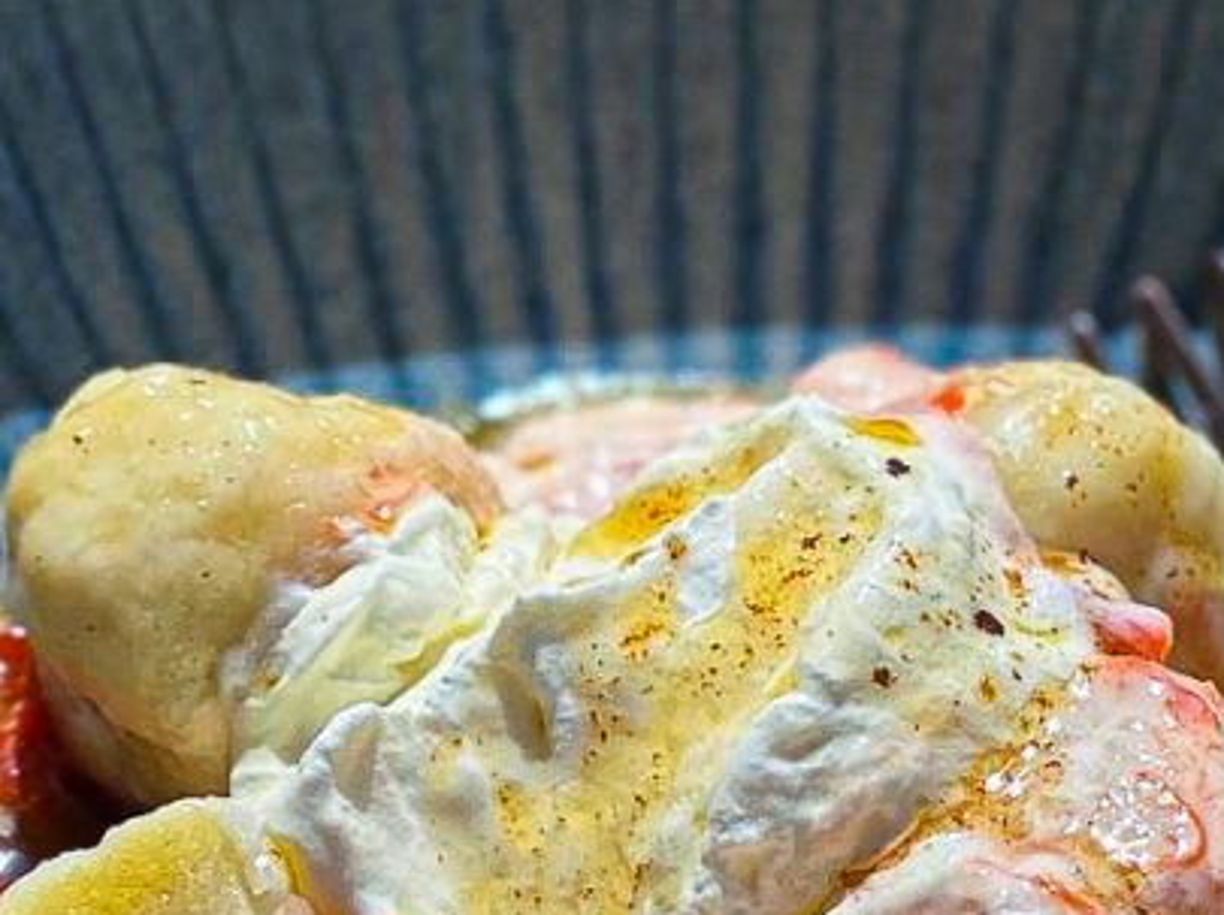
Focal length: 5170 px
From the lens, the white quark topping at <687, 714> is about 47.1 centimeters away.
